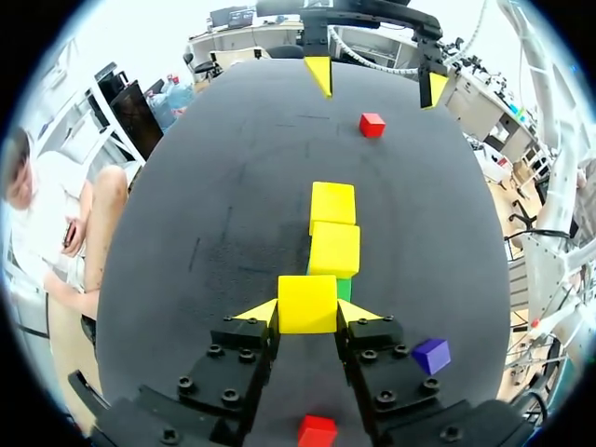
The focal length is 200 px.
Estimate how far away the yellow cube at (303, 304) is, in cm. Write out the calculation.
True size ≈ 3.3 cm
Edges: (277, 304), (337, 304)
Apparent size = 337 − 277 = 60 px
Depth = focal length × true size / apparent size = 200 × 3.3 / 60 = 11.0 cm
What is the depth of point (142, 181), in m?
0.244
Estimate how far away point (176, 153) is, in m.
0.269
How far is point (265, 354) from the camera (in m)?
0.071
